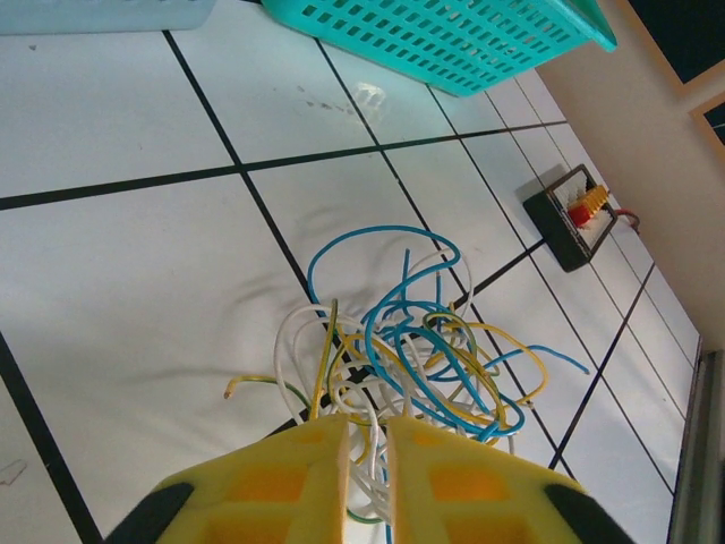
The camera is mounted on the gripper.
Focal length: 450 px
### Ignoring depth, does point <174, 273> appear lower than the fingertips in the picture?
No.

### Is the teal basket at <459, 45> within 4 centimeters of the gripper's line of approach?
no

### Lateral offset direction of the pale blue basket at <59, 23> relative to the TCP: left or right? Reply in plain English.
In the photo, the pale blue basket at <59, 23> is found to the left of the gripper.

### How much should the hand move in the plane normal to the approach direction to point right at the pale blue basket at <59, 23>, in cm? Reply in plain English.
Aligning the claw with the pale blue basket at <59, 23> in the gripper's frame takes 10.6 centimeters left and 8.2 centimeters up.

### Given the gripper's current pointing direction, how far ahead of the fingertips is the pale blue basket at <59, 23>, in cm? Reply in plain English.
Ignoring sideways offset, the pale blue basket at <59, 23> is ahead of the fingertips along the gripper's axis by 10.7 centimeters.

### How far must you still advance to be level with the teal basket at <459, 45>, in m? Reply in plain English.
The axial distance from the jaws to the teal basket at <459, 45> is 0.251 meters.

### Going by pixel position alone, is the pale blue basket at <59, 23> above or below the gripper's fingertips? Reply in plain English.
The pale blue basket at <59, 23> appears above the gripper's fingertips in the camera image.

